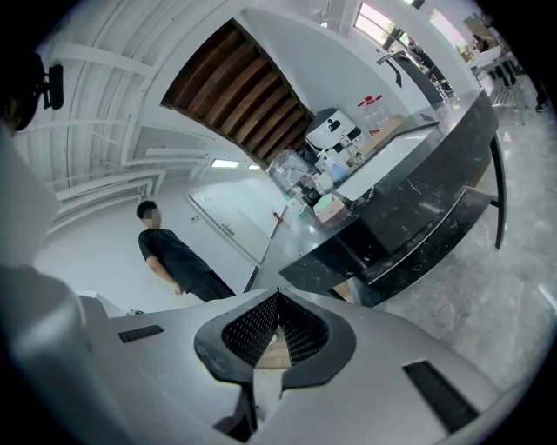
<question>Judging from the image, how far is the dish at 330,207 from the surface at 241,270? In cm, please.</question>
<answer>205.2 cm.</answer>
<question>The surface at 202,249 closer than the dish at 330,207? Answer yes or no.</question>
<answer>No.</answer>
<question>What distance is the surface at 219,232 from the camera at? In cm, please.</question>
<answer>219.6 cm.</answer>
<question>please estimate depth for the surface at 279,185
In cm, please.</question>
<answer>165.7 cm.</answer>
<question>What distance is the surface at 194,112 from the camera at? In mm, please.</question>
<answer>1141 mm.</answer>
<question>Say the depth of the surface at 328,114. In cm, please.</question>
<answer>119.5 cm.</answer>
